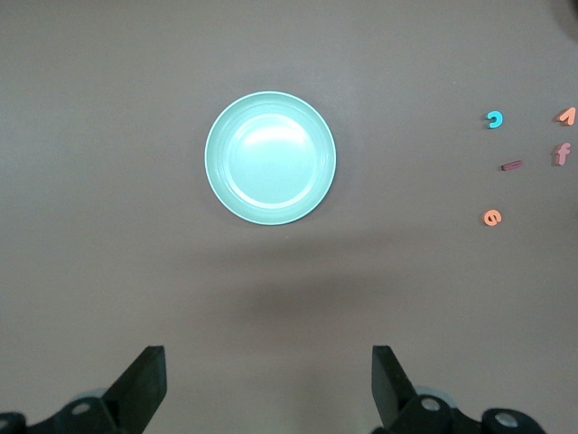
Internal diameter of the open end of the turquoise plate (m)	0.184 metres
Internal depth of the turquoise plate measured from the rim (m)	0.019 metres
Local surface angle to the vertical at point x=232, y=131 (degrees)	70 degrees
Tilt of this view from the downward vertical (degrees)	8 degrees
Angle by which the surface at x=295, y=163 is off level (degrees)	2 degrees
